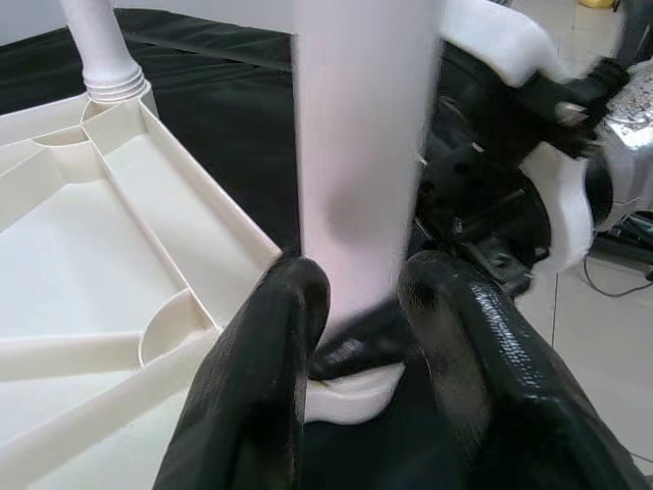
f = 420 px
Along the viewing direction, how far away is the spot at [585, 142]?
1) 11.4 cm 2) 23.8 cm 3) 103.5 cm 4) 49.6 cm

1

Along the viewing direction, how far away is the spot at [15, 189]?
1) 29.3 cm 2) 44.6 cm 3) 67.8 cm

1

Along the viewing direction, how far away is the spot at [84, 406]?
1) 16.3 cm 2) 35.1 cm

1

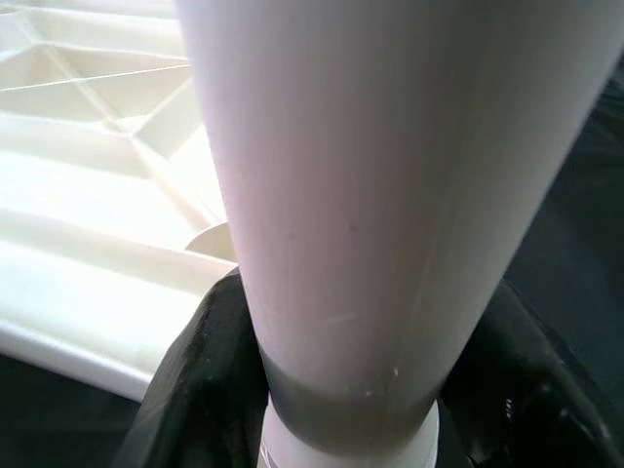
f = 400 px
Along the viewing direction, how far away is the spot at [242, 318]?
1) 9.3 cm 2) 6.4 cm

2

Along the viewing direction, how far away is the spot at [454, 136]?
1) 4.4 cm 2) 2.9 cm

1

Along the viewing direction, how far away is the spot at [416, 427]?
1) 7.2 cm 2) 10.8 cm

1

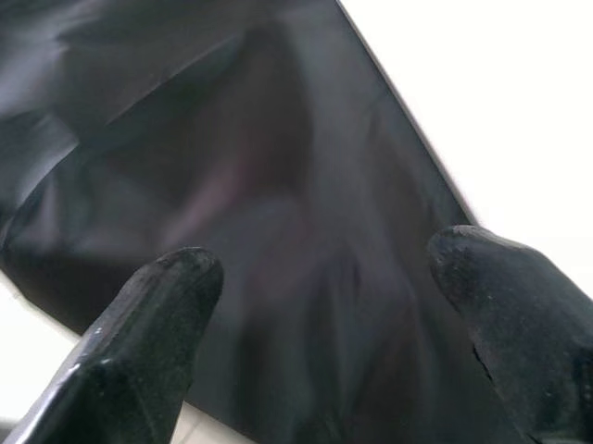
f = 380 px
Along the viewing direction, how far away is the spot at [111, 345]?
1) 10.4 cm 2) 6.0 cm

2

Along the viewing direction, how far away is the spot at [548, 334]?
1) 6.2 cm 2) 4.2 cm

1

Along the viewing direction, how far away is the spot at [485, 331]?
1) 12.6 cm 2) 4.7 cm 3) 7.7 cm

3

